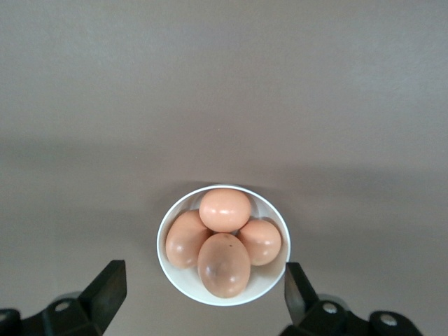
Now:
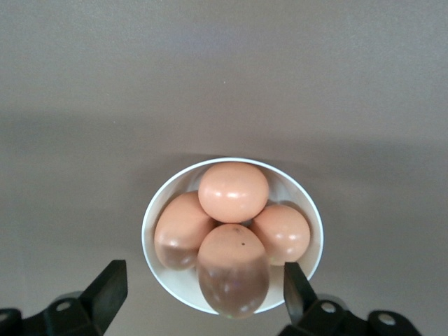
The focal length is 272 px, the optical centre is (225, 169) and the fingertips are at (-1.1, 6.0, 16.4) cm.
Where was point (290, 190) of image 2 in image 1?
[268, 210]
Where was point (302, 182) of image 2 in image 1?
[276, 203]
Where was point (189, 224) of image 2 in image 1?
[192, 233]
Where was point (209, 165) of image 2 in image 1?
[207, 190]
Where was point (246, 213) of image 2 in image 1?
[234, 225]
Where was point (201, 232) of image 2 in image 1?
[200, 239]
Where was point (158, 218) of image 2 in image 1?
[169, 229]
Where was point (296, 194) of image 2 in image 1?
[272, 213]
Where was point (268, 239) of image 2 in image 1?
[250, 245]
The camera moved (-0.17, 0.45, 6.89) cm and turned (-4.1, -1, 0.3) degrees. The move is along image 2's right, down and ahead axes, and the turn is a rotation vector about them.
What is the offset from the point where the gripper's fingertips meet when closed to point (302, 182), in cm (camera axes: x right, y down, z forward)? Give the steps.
In image 1: (276, 203)
Lens distortion: small
Corrected for the turn = (276, 203) rotated by (4.1, 1, -0.3) degrees = (281, 183)
Disparity in x = 281 - 302 = -21 px
Pixels from centre = 281 - 225 = 56 px
Depth = (focal length * move right - pixels from centre * move ahead) / disparity = (272 * (-0.17) - 56 * 6.89) / (-21) = (-46.24 - 385.84) / (-21) = -432.08 / (-21) = 20.6 cm
Right of the camera = (x - centre x) * depth / focal length = (302 - 225) * 20.6 / 272 = 5.8 cm
Down from the camera = (y - centre y) * depth / focal length = (182 - 169) * 20.6 / 272 = 1.0 cm
From the fingertips = (right, down, depth) - fingertips = (5.8, 1.0, 20.6) - (-1.1, 6.0, 16.4) = (6.9, -5.0, 4.2) cm
Between the fingers? no
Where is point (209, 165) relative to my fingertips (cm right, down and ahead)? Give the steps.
In image 1: (207, 190)
Lens distortion: small
Corrected for the turn = (207, 190) rotated by (4.1, 1, -0.3) degrees = (212, 171)
Disparity in y = 171 - 165 = 6 px, too small to triangulate
Estimated depth ~ 19.2 cm
Right of the camera = (x - centre x) * depth / focal length = (209 - 225) * 19.2 / 272 = -1.1 cm
Down from the camera = (y - centre y) * depth / focal length = (165 - 169) * 19.2 / 272 = -0.3 cm
From the fingertips = (right, down, depth) - fingertips = (-1.1, -0.3, 19.2) - (-1.1, 6.0, 16.4) = (0.0, -6.3, 2.8) cm
Between the fingers? no
